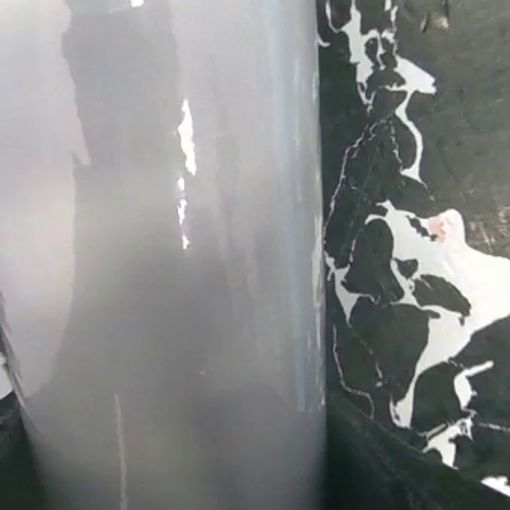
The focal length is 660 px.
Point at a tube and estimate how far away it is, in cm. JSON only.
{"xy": [127, 59], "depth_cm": 8.3}
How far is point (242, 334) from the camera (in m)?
0.097
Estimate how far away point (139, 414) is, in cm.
9.9
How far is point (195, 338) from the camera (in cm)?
9.5
